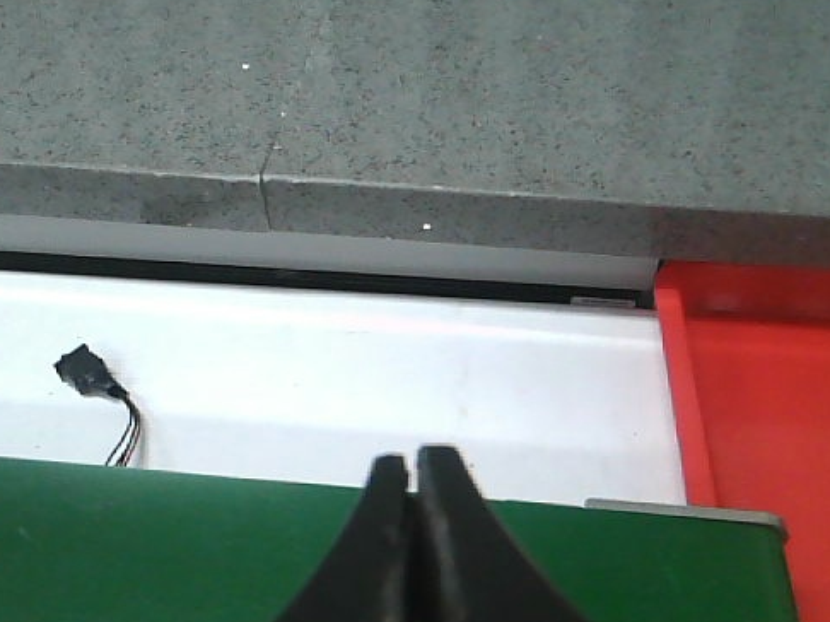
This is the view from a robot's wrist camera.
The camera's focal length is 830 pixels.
Q: Report the distance the small black plug lies ahead of the fingertips along the gripper's heading. [meters]
A: 0.330 m
Q: Where is the small black plug left-right relative to the gripper fingers, and how far, in meters?
A: Left: 0.185 m
